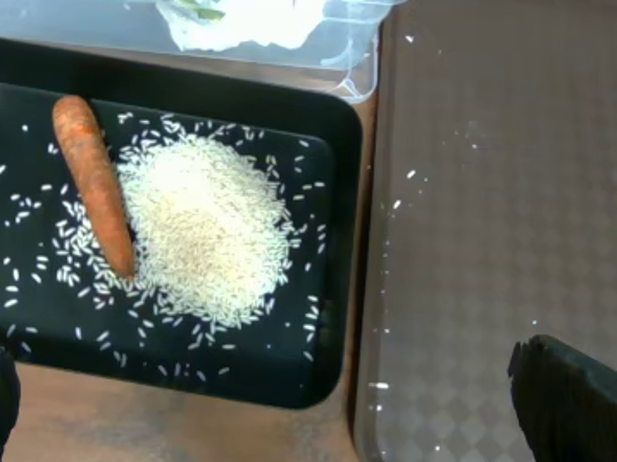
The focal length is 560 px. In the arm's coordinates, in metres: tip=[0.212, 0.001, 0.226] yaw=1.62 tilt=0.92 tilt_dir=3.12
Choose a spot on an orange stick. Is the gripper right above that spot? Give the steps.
Orange stick: at (74, 119)
Going straight down, the gripper lands at: (219, 419)
Gap right in the image ≈ -0.096 m
Gap up in the image ≈ 0.166 m
Image right, in the arm's axes = (cos(yaw), sin(yaw)) = (cos(1.62), sin(1.62)) = (-0.049, 0.999)
Image up, in the arm's axes = (-sin(yaw), cos(yaw)) = (-0.999, -0.049)
Move = gap right * image right + gap up * image up = -0.096 * (-0.049, 0.999) + 0.166 * (-0.999, -0.049) = (-0.161, -0.104) m
New position = tip + move = (0.212, 0.001) + (-0.161, -0.104) = (0.051, -0.103) m
Length of the move = sqrt((-0.161)^2 + (-0.104)^2) = 0.192 m
Lined up (within 0.02 m)? 0.192 >= 0.02, so no
